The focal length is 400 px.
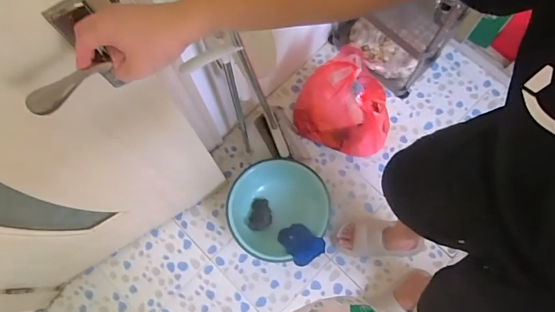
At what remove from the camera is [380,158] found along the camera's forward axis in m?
1.480

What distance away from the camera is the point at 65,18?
0.452 meters

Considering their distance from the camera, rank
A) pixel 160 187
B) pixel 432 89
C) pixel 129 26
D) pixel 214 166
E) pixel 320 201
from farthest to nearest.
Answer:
pixel 432 89
pixel 320 201
pixel 214 166
pixel 160 187
pixel 129 26

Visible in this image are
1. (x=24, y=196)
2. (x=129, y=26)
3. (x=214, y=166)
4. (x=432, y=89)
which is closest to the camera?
(x=129, y=26)

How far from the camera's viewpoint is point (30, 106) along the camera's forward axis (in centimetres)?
48.3

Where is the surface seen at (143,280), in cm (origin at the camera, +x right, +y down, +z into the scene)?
(-46.9, 43.6, 139.4)

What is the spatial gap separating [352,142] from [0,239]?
1023 millimetres

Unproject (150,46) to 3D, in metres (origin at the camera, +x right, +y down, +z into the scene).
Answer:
(-0.137, -0.119, 0.432)

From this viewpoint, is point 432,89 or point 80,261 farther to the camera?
point 432,89

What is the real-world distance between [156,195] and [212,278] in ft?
1.265

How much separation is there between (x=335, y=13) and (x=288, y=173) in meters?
0.996

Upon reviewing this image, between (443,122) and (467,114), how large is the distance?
3.82 inches

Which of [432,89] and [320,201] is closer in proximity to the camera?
[320,201]

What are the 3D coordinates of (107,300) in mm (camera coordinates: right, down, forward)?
(-583, 496, 1372)

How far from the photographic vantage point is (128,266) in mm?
1409

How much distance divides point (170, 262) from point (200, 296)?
0.160 meters

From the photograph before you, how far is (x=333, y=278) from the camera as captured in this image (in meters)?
1.375

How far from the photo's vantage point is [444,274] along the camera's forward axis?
2.774 feet

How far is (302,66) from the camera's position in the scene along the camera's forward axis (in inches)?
64.13

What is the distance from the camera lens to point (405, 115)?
1.514m

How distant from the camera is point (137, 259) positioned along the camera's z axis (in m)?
1.414

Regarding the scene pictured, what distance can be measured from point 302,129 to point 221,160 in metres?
0.337

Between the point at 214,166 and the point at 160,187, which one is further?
the point at 214,166
